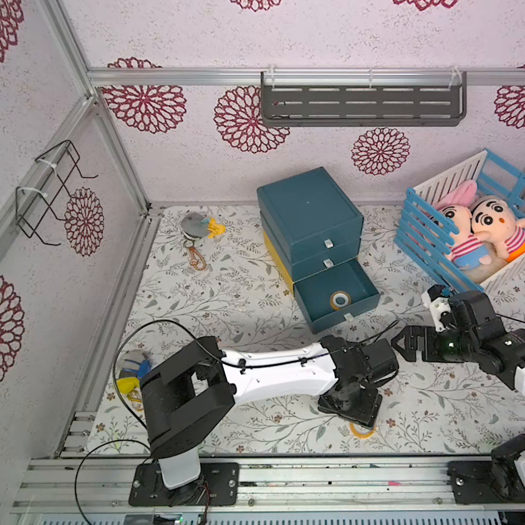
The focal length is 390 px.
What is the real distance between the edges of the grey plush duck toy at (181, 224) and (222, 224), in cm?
12.6
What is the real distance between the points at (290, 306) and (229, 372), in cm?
54.1
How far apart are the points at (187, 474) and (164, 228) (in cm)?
74.5
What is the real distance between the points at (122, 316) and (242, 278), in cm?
31.7
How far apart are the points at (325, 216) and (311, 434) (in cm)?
46.8
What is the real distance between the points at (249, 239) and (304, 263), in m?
0.293
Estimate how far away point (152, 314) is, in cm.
99.8
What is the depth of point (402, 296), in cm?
103.6
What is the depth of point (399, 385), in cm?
88.0
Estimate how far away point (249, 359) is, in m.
0.500
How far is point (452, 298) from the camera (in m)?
0.670
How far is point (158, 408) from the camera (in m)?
0.464
